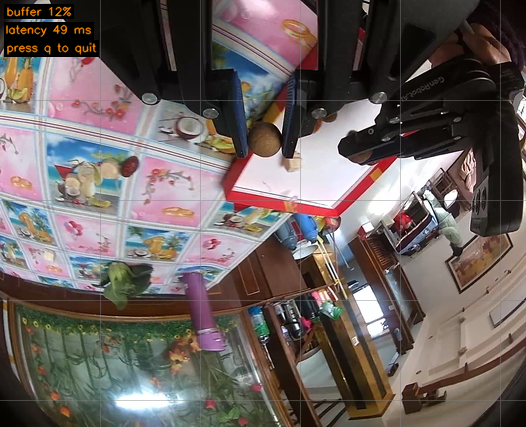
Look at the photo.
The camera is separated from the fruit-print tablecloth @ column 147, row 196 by 25.5 centimetres.
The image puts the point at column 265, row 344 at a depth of 136.2 centimetres.
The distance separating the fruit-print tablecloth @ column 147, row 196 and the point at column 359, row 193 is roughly 37.7 centimetres.
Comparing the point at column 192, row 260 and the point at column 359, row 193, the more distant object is the point at column 192, row 260.
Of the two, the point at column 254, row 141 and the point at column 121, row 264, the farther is the point at column 121, row 264.
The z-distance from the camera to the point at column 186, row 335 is 104.7 centimetres.
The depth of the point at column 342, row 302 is 185.0 centimetres.
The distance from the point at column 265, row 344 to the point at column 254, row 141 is 171.4 centimetres.
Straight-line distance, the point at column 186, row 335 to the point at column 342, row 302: 156.8 centimetres.
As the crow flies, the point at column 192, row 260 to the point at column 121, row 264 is 17.6 centimetres.
